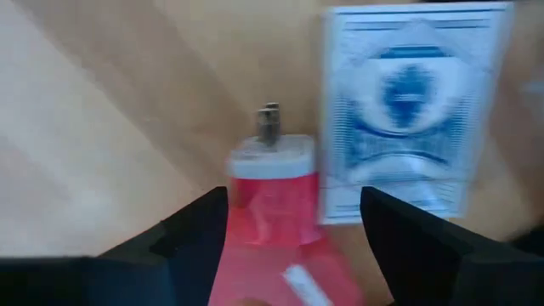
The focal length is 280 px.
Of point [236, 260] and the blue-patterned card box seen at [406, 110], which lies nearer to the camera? The blue-patterned card box seen at [406, 110].
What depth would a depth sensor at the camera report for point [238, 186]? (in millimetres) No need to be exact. 120 millimeters.
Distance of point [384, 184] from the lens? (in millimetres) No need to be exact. 120 millimeters.
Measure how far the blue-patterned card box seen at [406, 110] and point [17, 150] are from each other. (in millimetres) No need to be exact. 174 millimeters.
